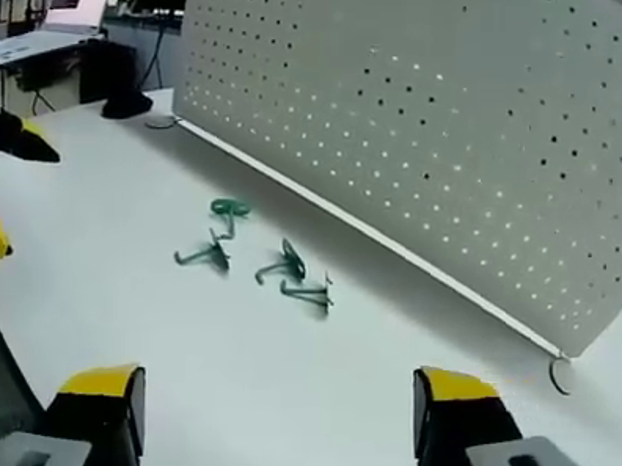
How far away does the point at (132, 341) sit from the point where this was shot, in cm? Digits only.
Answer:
20.8
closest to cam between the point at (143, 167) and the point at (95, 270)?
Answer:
point at (95, 270)
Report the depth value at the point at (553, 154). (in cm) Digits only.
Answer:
25.3
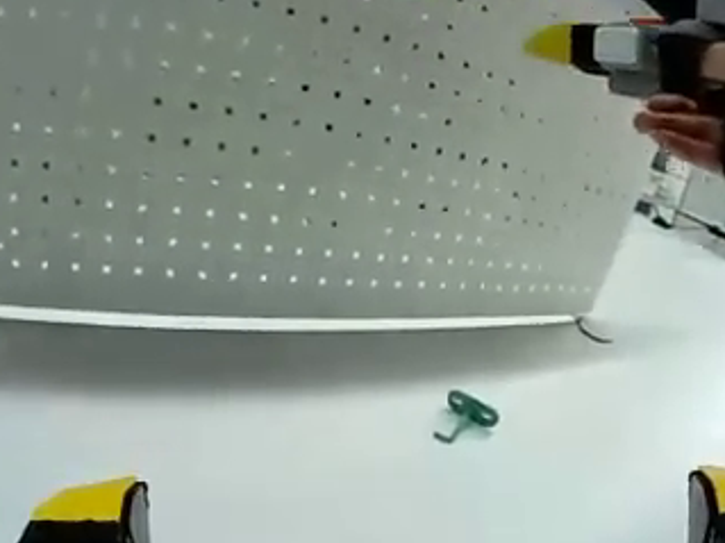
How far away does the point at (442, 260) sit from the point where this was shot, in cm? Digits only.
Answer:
45.6
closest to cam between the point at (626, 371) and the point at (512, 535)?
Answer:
point at (512, 535)
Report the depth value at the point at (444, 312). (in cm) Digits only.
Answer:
49.2
